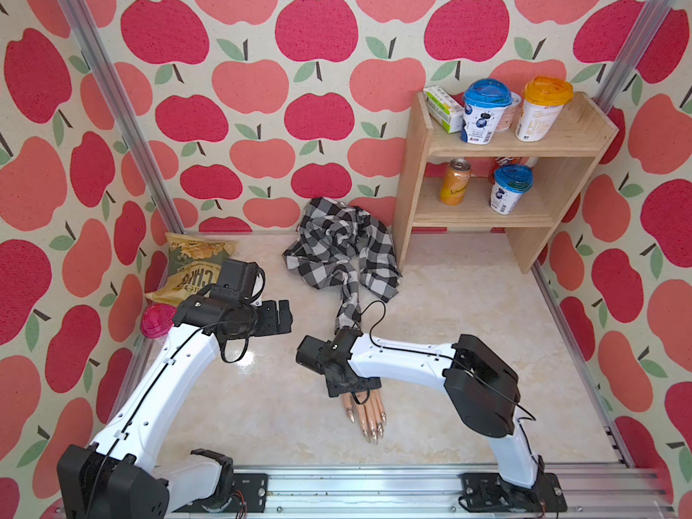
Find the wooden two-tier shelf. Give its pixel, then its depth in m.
(575, 137), 0.829 m
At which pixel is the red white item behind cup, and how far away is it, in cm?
(530, 161), 106.0 cm
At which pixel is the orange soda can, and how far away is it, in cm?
(456, 175), 93.3 cm
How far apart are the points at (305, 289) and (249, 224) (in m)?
0.34
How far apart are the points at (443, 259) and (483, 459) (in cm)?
58.0
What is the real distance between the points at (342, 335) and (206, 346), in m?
0.26
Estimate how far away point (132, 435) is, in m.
0.41
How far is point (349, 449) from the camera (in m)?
0.81
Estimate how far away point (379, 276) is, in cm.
109.9
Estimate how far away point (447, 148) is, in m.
0.81
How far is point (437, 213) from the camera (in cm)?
99.5
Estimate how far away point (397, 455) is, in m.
0.81
